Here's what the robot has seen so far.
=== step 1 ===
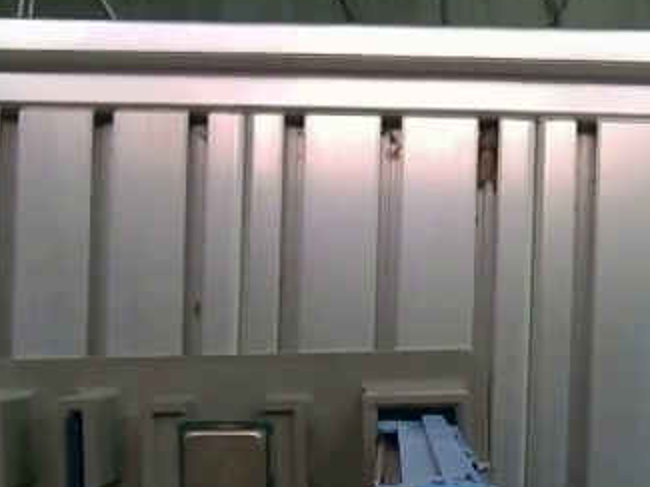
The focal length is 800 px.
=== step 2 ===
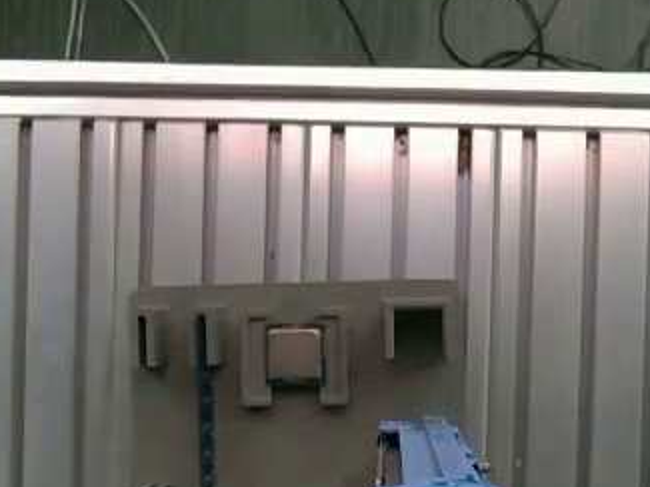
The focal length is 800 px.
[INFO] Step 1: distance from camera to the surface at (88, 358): 0.326 meters
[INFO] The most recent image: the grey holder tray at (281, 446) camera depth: 0.486 meters
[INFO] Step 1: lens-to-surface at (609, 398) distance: 0.312 meters
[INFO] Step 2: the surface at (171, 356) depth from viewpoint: 0.497 meters
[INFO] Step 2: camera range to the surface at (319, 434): 0.484 meters
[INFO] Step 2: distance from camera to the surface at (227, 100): 0.521 meters
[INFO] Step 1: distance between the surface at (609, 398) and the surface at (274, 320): 0.141 meters
